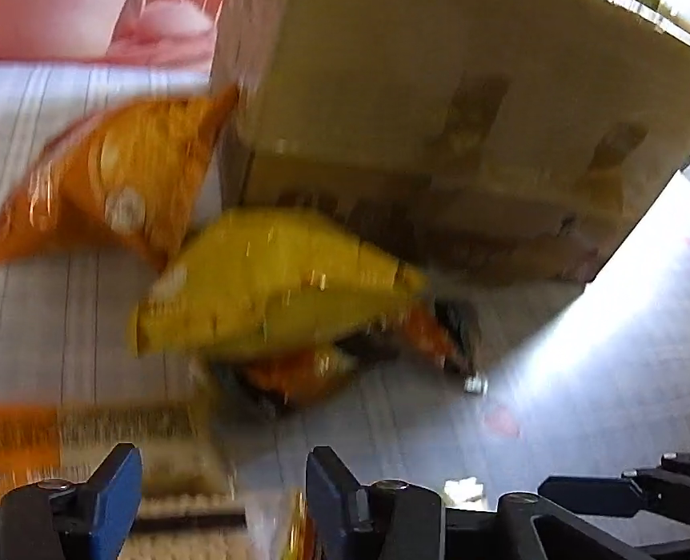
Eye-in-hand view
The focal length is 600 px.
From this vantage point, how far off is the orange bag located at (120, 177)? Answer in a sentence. The orange bag located at (120, 177) lies at roughly 266 millimeters from the camera.
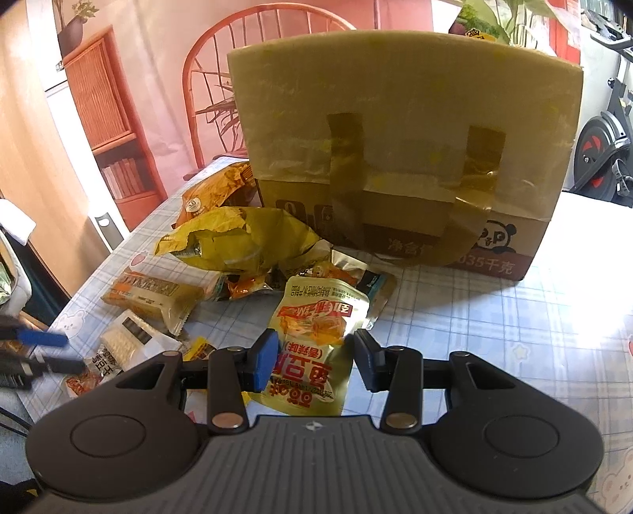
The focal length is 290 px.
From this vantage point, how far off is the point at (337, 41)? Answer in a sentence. The point at (337, 41) lies at roughly 173 millimeters from the camera.
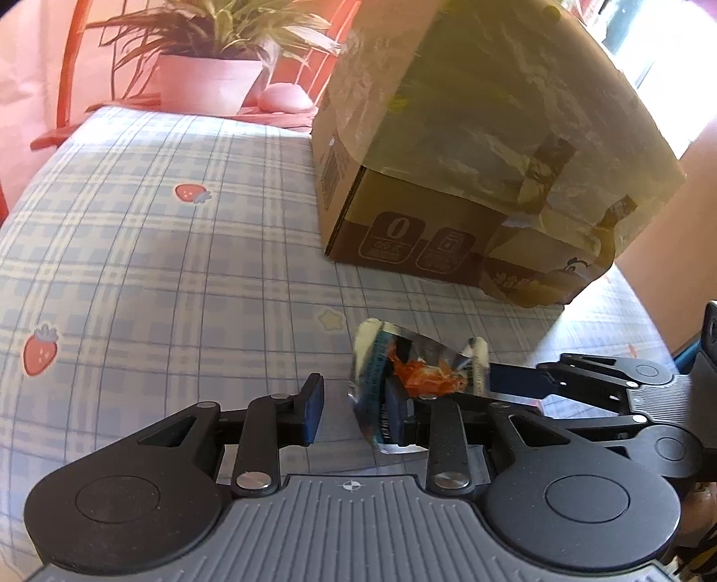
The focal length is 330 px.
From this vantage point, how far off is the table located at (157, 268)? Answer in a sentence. The table located at (157, 268) lies at roughly 176 millimeters from the camera.
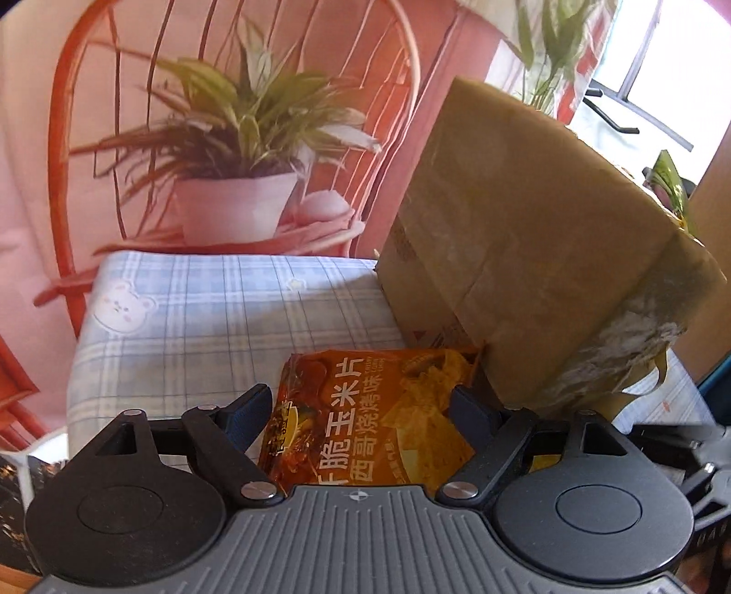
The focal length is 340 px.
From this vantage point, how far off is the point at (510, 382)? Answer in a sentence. The point at (510, 382) lies at roughly 179 millimeters from the camera.
